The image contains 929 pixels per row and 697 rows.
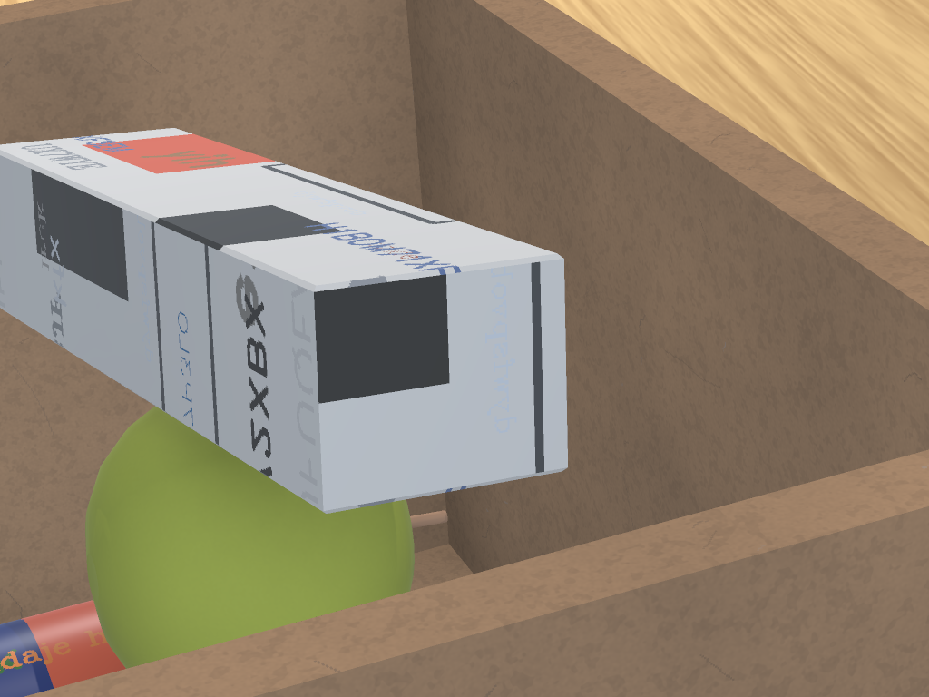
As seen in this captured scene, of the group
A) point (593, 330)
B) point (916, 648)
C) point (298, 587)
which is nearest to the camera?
point (916, 648)

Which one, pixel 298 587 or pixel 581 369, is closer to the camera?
pixel 298 587

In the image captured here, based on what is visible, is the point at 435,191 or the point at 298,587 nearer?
the point at 298,587

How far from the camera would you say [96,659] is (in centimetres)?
49.1

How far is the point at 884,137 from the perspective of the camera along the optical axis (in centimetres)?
90.0

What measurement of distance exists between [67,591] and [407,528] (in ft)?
0.562

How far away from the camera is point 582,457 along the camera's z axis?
1.751 feet

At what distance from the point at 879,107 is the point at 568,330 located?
1.437ft

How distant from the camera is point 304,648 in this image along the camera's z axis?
0.299 m

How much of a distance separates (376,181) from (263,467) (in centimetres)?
20.5

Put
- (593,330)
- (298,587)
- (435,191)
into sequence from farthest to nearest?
(435,191), (593,330), (298,587)

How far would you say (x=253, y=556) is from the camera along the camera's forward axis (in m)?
0.436

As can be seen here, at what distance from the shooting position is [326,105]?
0.580 meters

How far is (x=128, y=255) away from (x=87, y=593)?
0.182 metres

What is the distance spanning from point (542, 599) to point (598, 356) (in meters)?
0.209

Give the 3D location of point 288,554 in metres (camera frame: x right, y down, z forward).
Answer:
(-0.033, 0.038, 0.438)

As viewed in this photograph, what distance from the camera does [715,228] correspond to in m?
0.441

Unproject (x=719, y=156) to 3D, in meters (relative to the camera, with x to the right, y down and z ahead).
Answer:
(0.048, -0.036, 0.439)

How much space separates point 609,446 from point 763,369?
86 mm

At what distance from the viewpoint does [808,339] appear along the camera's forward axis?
1.364 feet

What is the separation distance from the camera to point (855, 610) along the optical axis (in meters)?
0.322

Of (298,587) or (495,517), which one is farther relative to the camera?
(495,517)

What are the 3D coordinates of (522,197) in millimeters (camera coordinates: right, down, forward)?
(13, -34, 533)
